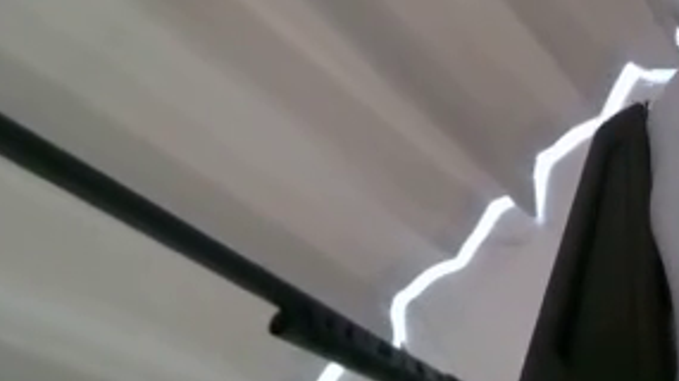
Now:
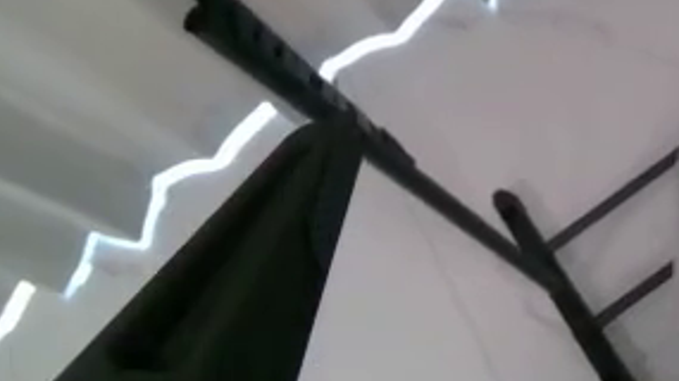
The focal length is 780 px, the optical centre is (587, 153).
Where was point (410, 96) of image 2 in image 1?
[481, 322]
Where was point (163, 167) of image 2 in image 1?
out of view
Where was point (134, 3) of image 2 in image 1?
[225, 279]
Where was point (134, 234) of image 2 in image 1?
out of view
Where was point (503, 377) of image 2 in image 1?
out of view
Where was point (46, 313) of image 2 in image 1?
out of view
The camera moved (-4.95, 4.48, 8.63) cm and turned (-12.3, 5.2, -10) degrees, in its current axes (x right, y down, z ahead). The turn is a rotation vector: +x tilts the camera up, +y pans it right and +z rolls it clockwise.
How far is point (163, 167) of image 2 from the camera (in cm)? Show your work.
In image 1: out of view, so can't triangulate
Estimated depth ≈ 144.3 cm
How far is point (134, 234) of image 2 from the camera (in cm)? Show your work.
In image 1: out of view, so can't triangulate
Estimated depth ≈ 143.2 cm
